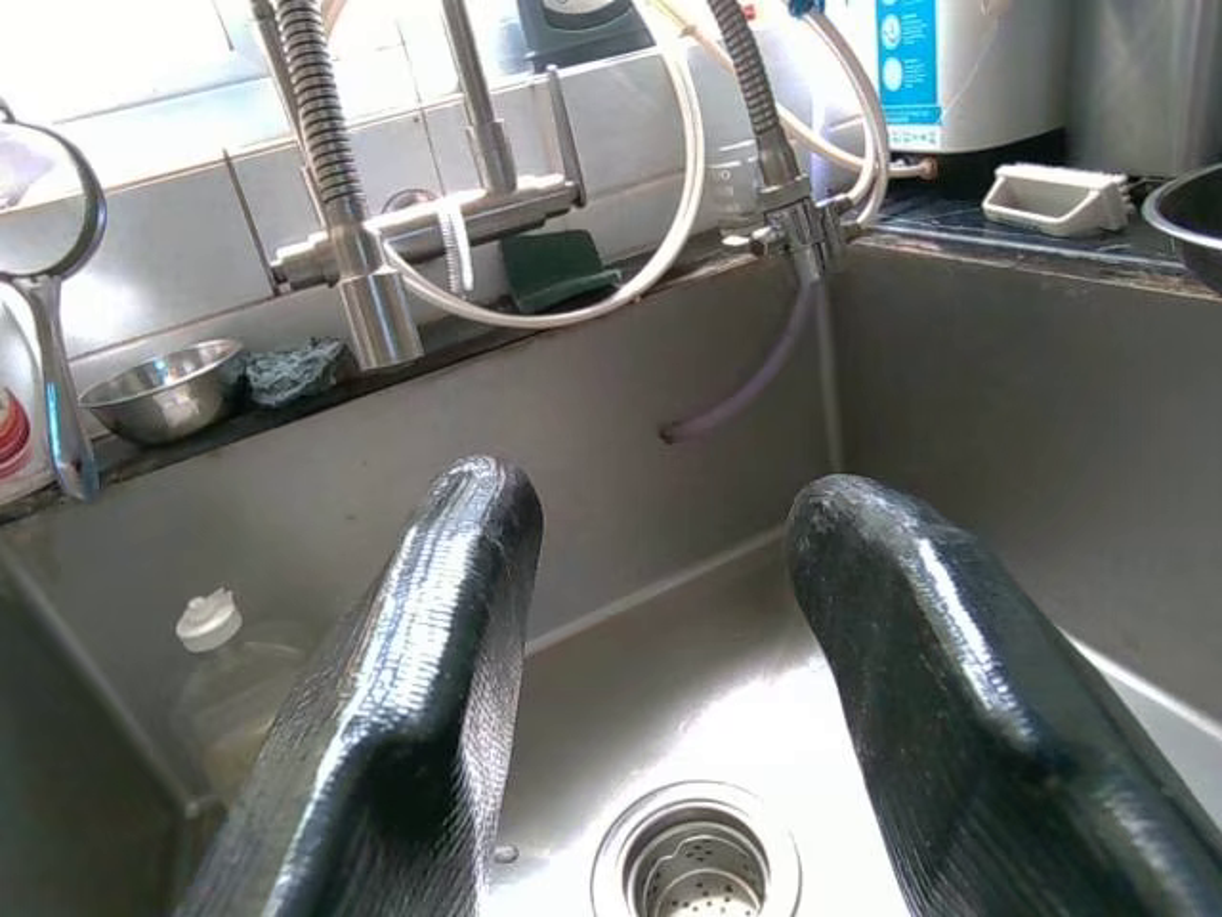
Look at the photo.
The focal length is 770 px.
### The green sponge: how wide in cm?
About 6.2 centimeters across.

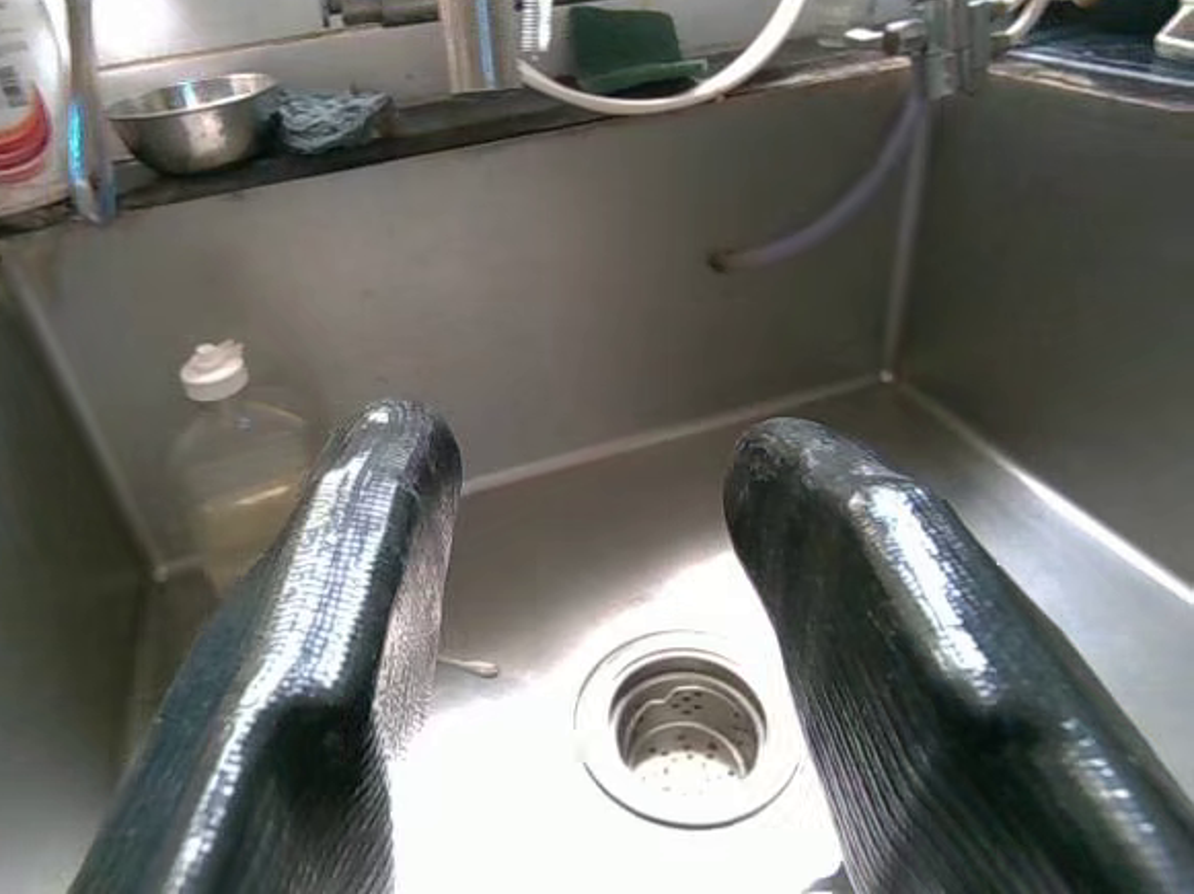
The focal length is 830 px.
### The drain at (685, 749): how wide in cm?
About 10.3 centimeters across.

